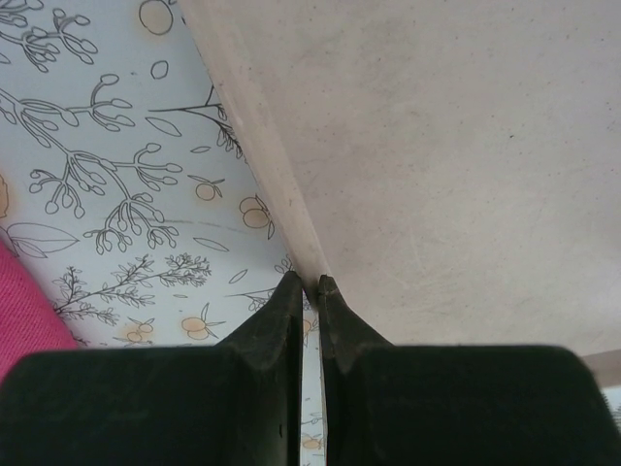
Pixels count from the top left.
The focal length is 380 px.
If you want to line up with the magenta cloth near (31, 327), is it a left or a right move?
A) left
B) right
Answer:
A
